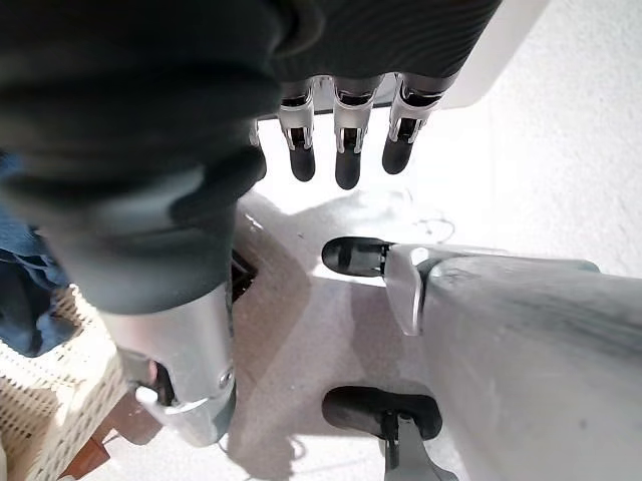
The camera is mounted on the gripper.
Give me the depth of the surface at x=560, y=114. 53.5 centimeters.
How far into the scene is the surface at x=306, y=434, counting from the camera? 57.9 centimeters.
From the viewpoint of this shot, is the surface at x=343, y=408 under 20 centimeters away? (yes/no) No.
Compute the depth of the surface at x=615, y=92 in camera coordinates. 52.3 centimeters.
What's the camera's distance to the surface at x=539, y=174? 54.2 centimeters.
Camera distance of the surface at x=385, y=363? 56.5 centimeters.
How far off is the surface at x=382, y=314 from whoever took this picture? 56.2 centimeters.
